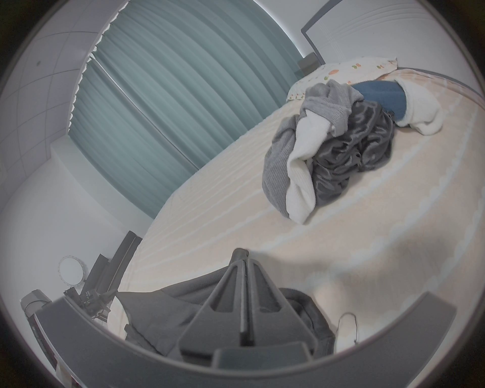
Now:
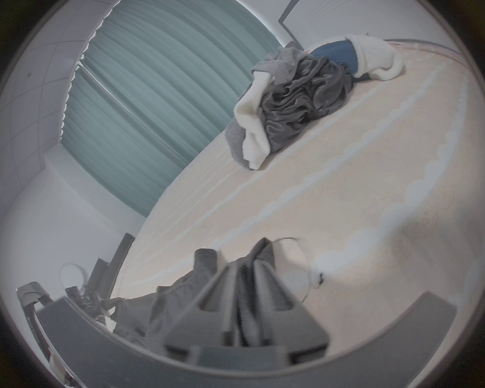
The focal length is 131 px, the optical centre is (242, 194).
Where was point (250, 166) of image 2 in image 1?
[291, 218]
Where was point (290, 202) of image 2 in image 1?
[336, 276]
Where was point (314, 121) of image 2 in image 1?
[357, 173]
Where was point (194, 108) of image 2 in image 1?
[207, 112]
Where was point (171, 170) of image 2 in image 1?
[180, 173]
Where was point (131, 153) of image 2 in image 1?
[140, 153]
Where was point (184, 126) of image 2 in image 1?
[196, 130]
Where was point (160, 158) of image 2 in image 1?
[169, 160]
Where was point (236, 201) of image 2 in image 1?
[276, 255]
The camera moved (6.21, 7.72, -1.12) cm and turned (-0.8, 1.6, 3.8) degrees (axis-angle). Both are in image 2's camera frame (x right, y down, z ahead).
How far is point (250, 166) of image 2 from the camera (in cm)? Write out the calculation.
In image 1: (291, 218)
Lens distortion: small
Without the rotation = (291, 218) rotated by (0.8, -1.6, -3.8) degrees = (288, 213)
Parallax in y = 213 - 166 = 47 px
Pixels from centre = 213 - 194 = 19 px
Depth = (focal length × move down - pixels from centre × move ahead) / parallax = (131 × 7.72 - 19 × (-1.12)) / 47 = (1011.32 - (-21.28)) / 47 = 1032.6 / 47 = 22.0 cm
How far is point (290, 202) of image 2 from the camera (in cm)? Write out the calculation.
In image 1: (336, 276)
Lens distortion: too large to triangulate
Estimated depth ≈ 13.1 cm
